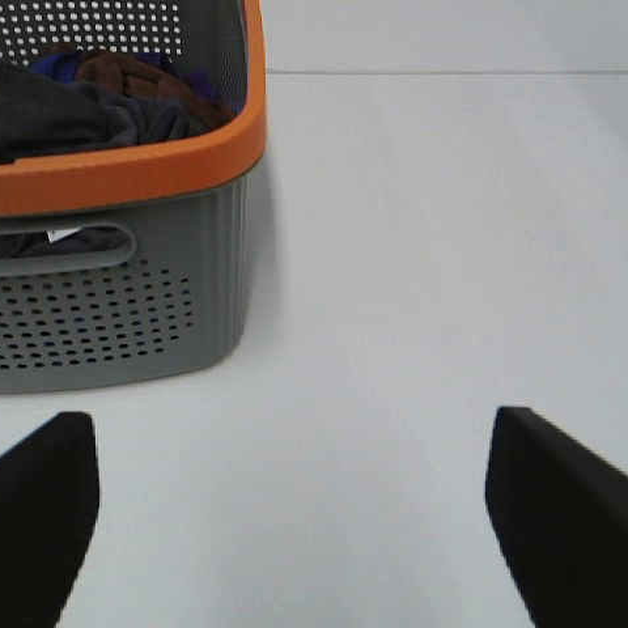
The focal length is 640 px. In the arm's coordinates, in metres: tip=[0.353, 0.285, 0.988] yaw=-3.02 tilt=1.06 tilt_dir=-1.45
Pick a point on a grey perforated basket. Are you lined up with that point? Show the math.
Grey perforated basket: at (123, 315)
Going straight down, the gripper lands: below the image
Offset right in the image ≈ -0.093 m
Offset up in the image ≈ 0.175 m
Image right, in the arm's axes = (cos(yaw), sin(yaw)) = (cos(-3.02), sin(-3.02)) = (-0.993, -0.121)
Image up, in the arm's axes = (-sin(yaw), cos(yaw)) = (0.121, -0.993)
Move = offset right × image right + offset up × image up = -0.093 × (-0.993, -0.121) + 0.175 × (0.121, -0.993) = (0.114, -0.163) m
Target = tip + move = (0.353, 0.285) + (0.114, -0.163) = (0.467, 0.122) m
Distance to move = √(0.114² + (-0.163)²) = 0.199 m
Lined up (within 0.02 m)? 0.199 ≥ 0.02, so no
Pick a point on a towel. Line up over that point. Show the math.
Towel: at (25, 115)
Going straight down, the gripper lands: below the image
Offset right in the image ≈ -0.165 m
Offset up in the image ≈ 0.293 m
Image right, in the arm's axes = (cos(yaw), sin(yaw)) = (cos(-3.02), sin(-3.02)) = (-0.993, -0.121)
Image up, in the arm's axes = (-sin(yaw), cos(yaw)) = (0.121, -0.993)
Move = offset right × image right + offset up × image up = -0.165 × (-0.993, -0.121) + 0.293 × (0.121, -0.993) = (0.199, -0.271) m
Target = tip + move = (0.353, 0.285) + (0.199, -0.271) = (0.552, 0.014) m
Distance to move = √(0.199² + (-0.271)²) = 0.336 m
Lined up before the move (within 0.02 m)? 0.336 ≥ 0.02, so no
